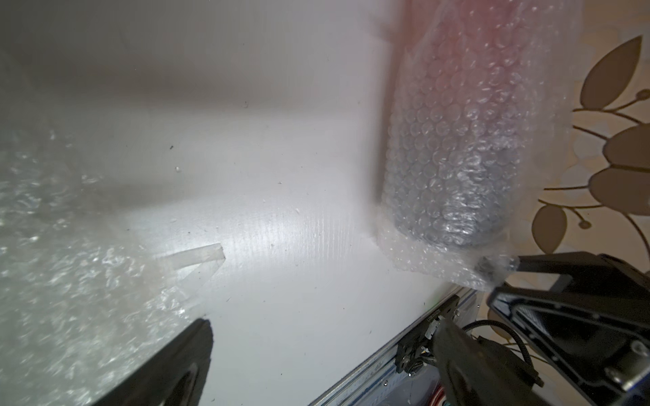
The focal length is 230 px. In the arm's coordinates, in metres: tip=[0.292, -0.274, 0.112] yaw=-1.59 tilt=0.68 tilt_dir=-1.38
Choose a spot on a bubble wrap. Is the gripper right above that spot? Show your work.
Bubble wrap: at (479, 129)
Going straight down, the gripper lands at: (242, 239)
Gap right in the picture ≈ 0.141 m
Gap up in the picture ≈ 0.071 m
Picture right, in the arm's axes = (cos(yaw), sin(yaw)) = (cos(-1.59), sin(-1.59)) = (-0.019, -1.000)
Picture up, in the arm's axes = (-sin(yaw), cos(yaw)) = (1.000, -0.019)
Move = gap right × picture right + gap up × picture up = 0.141 × (-0.019, -1.000) + 0.071 × (1.000, -0.019) = (0.068, -0.142) m
Goal = tip + move = (0.292, -0.274) + (0.068, -0.142) = (0.360, -0.416) m
Distance to move = √(0.068² + (-0.142)²) = 0.157 m
Lined up (within 0.02 m)? 0.157 ≥ 0.02, so no
